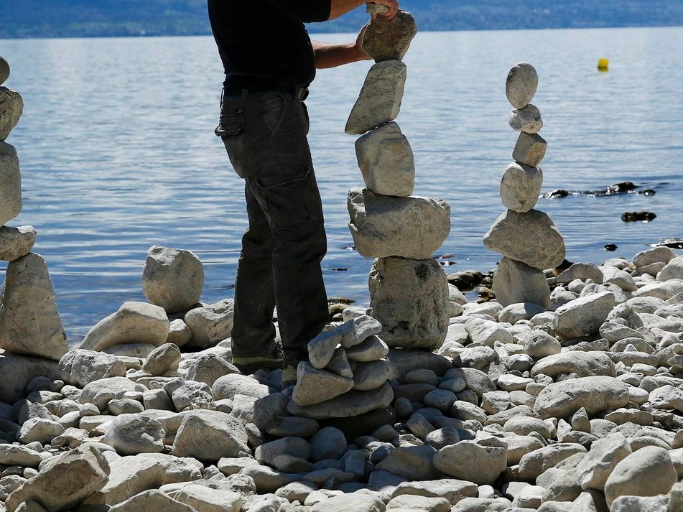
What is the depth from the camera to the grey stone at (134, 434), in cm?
563.7
